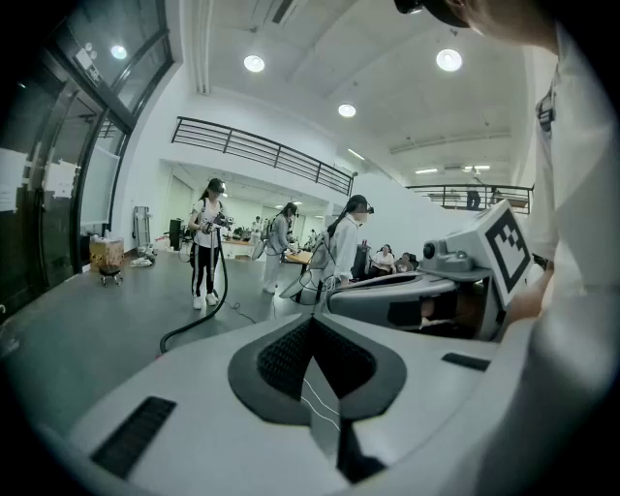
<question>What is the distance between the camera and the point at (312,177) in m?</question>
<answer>4.94 meters</answer>
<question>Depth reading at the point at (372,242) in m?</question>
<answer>4.58 meters</answer>
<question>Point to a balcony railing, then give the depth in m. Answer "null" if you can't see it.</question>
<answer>(261,149), 3.72 meters</answer>
